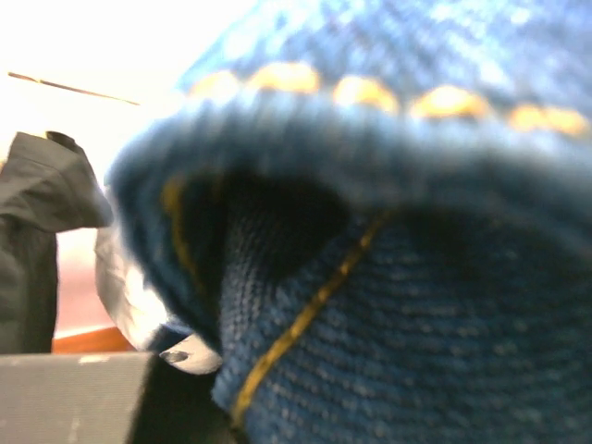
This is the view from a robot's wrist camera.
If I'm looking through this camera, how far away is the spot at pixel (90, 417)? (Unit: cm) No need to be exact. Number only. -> 3
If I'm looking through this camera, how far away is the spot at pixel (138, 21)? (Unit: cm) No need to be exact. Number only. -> 71
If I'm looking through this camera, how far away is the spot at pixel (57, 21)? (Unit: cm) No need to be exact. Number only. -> 62
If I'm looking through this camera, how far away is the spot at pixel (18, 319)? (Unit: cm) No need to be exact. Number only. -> 33
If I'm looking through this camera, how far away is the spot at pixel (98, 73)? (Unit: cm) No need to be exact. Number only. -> 69
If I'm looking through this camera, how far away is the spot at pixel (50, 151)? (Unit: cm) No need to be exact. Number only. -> 38
